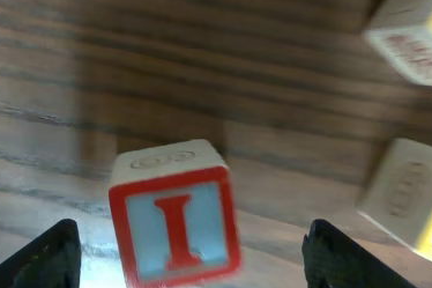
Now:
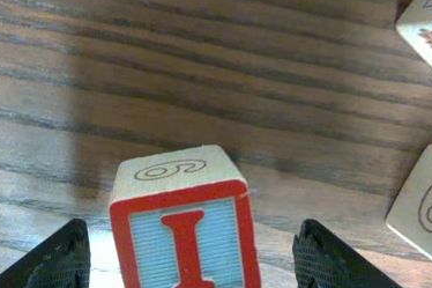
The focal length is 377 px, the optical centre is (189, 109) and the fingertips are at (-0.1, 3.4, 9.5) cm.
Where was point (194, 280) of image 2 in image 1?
[183, 256]
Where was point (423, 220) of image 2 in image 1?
[391, 206]
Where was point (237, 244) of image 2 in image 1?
[221, 225]
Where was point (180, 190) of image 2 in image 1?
[171, 175]
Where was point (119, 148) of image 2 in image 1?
[117, 142]
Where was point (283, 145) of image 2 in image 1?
[265, 139]
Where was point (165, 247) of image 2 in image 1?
[157, 227]
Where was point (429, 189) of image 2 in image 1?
[396, 178]
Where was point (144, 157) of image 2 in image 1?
[139, 150]
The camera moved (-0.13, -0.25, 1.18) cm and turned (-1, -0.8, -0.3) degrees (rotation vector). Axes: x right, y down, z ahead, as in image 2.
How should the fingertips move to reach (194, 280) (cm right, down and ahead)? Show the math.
In image 1: (183, 256)
Lens distortion: small
With the camera's turn undone = (183, 256) rotated by (1, 0.8, 0.3) degrees = (188, 248)
Shift in y = 248 - 280 = -32 px
Pixels from centre = 248 - 109 = 139 px
Depth = (focal length · move down - pixels from centre · move ahead) / shift = (377 · (-0.25) - 139 · 1.18) / (-32) = (-94.25 - 164.02) / (-32) = -258.27 / (-32) = 8.1 cm
Right of the camera = (x - centre x) · depth / focal length = (194 - 189) · 8.1 / 377 = 0.1 cm
Down from the camera = (y - centre y) · depth / focal length = (280 - 109) · 8.1 / 377 = 3.7 cm
From the fingertips = (right, down, depth) - fingertips = (0.1, 3.7, 8.1) - (-0.1, 3.4, 9.5) = (0.2, 0.3, -1.4) cm
Would closing now pinch that exact spot? yes
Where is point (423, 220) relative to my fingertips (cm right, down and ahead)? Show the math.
In image 1: (391, 206)
Lens distortion: small
With the camera's turn undone = (391, 206) rotated by (1, 0.8, 0.3) degrees = (396, 201)
Shift in x = 396 - 423 = -27 px
Pixels from centre = 396 - 189 = 207 px
Depth = (focal length · move right - pixels from centre · move ahead) / shift = (377 · (-0.13) - 207 · 1.18) / (-27) = (-49.01 - 244.26) / (-27) = -293.27 / (-27) = 10.9 cm
Right of the camera ≈ 6.9 cm
Down from the camera ≈ 3.3 cm
From the fingertips = (right, down, depth) - fingertips = (6.9, 3.3, 10.9) - (-0.1, 3.4, 9.5) = (7.0, -0.1, 1.4) cm
Would closing now pinch that exact spot? no
